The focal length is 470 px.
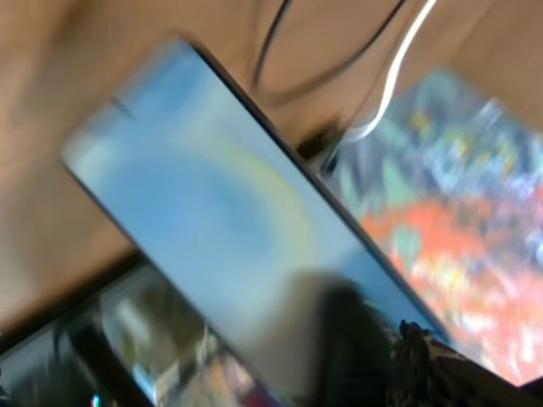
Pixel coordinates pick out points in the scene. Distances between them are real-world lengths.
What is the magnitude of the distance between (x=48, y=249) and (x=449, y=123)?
0.863 meters

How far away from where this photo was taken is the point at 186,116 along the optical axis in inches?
6.56

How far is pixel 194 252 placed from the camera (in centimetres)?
18.3

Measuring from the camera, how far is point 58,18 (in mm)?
176

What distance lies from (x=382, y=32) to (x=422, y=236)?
74.0 cm

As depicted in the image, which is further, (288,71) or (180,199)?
(288,71)

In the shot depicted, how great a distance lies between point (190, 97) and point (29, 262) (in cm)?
20.3

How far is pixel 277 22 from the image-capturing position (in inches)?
12.35

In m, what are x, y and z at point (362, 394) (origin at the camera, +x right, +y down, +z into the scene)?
(0.034, 0.073, 0.190)

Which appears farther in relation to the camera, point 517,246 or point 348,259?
point 517,246

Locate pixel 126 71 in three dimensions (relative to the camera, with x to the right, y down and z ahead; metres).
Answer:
(-0.074, -0.068, 0.232)

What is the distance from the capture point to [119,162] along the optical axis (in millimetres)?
174

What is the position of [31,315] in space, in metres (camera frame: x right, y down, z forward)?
(-0.193, 0.090, 0.357)

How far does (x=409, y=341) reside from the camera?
0.325 feet

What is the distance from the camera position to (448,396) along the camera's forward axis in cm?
8.5

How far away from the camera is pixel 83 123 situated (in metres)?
0.236

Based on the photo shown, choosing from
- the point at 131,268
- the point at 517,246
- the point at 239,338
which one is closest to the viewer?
the point at 239,338

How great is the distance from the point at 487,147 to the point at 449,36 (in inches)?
11.44

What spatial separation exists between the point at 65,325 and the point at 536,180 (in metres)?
0.868

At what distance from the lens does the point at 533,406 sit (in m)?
0.070

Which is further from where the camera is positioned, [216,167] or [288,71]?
[288,71]

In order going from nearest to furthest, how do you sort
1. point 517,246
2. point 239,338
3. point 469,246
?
point 239,338 → point 517,246 → point 469,246

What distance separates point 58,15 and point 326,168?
1.579 ft
